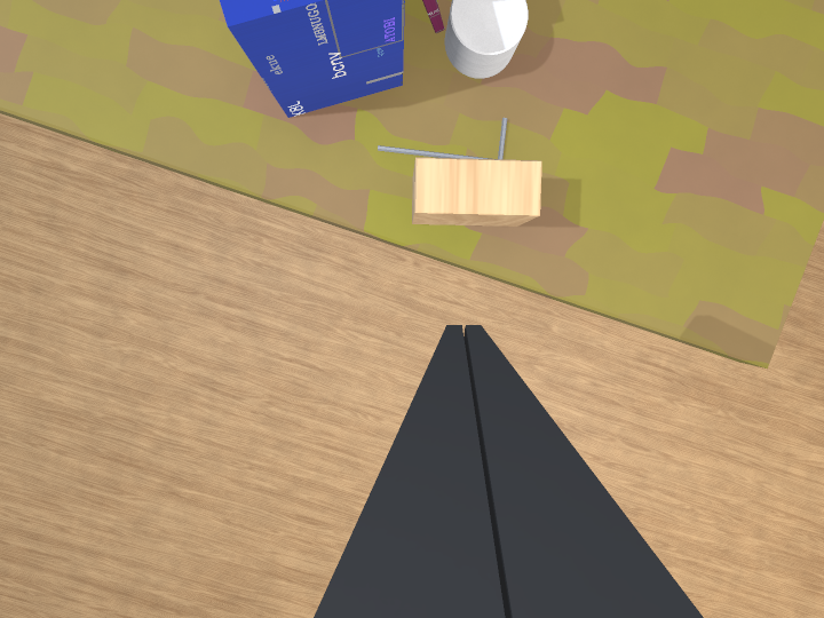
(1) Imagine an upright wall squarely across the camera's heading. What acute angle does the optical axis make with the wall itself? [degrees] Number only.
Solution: 4
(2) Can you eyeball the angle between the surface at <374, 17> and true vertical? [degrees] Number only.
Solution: 0
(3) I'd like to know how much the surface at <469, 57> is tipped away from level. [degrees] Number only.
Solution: 90
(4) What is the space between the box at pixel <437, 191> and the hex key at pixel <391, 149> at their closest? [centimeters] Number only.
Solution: 1.0
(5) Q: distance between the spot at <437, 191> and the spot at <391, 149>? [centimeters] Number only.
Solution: 6.6
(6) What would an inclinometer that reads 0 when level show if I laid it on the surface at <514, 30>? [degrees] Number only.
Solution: 0
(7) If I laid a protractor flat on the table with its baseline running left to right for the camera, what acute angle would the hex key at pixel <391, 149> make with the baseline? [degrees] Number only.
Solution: 6
